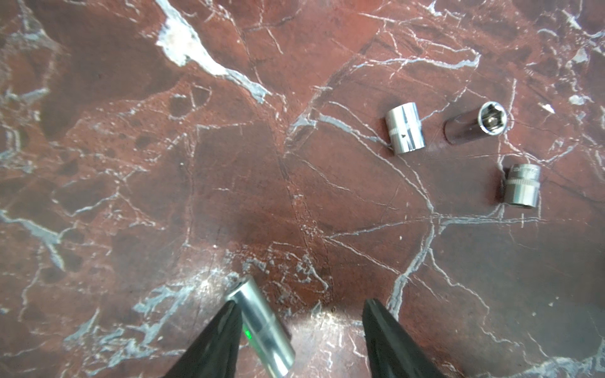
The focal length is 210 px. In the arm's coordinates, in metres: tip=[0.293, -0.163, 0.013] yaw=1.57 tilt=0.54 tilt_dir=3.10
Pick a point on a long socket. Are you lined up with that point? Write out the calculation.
Long socket: at (262, 327)
Where the gripper would land: (301, 302)
Error right in the image ~ -0.016 m
Error up in the image ~ -0.004 m
Image right, in the arm's axes = (cos(yaw), sin(yaw)) = (cos(1.57), sin(1.57)) = (0.001, 1.000)
Image up, in the arm's axes = (-sin(yaw), cos(yaw)) = (-1.000, 0.001)
Move = error right * image right + error up * image up = -0.016 * (0.001, 1.000) + (-0.004) * (-1.000, 0.001) = (0.004, -0.016) m
Target = tip + move = (0.293, -0.163) + (0.004, -0.016) = (0.297, -0.179) m
Distance to move = sqrt(0.004**2 + (-0.016)**2) = 0.016 m
Lined up (within 0.02 m)? 0.016 < 0.02, so yes
